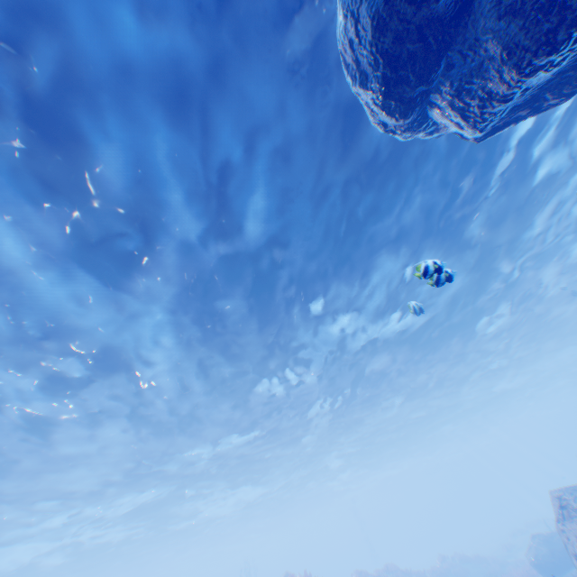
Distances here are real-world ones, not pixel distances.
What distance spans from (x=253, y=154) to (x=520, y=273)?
18427 mm

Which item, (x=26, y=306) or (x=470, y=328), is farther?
(x=470, y=328)

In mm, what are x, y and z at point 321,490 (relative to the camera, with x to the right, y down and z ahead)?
(5372, 33039, 47094)

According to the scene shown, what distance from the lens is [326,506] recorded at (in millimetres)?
60719

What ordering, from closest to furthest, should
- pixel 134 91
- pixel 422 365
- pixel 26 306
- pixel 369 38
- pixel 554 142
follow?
pixel 369 38, pixel 134 91, pixel 26 306, pixel 554 142, pixel 422 365

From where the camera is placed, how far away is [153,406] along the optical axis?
15617 mm

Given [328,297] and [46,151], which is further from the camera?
[328,297]

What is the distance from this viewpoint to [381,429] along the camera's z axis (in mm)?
32844

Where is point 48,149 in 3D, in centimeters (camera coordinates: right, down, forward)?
(-572, -332, 687)

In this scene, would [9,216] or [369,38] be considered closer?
[369,38]

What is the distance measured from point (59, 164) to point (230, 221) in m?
4.53

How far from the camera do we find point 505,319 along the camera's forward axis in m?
22.1

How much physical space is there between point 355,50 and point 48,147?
23.4 ft

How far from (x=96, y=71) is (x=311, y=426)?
2611 centimetres

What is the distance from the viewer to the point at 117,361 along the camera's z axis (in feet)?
40.8

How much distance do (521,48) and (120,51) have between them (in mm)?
7301

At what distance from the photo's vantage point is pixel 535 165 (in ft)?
39.6

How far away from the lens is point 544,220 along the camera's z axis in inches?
587

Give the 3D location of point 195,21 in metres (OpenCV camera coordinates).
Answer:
(-1.99, -5.71, 6.16)

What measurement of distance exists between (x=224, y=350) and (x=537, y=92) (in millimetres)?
13433

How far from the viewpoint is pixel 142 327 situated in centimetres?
1158

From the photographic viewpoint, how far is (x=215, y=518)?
124ft

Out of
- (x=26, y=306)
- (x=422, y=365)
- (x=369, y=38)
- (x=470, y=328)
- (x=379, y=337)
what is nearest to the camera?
(x=369, y=38)
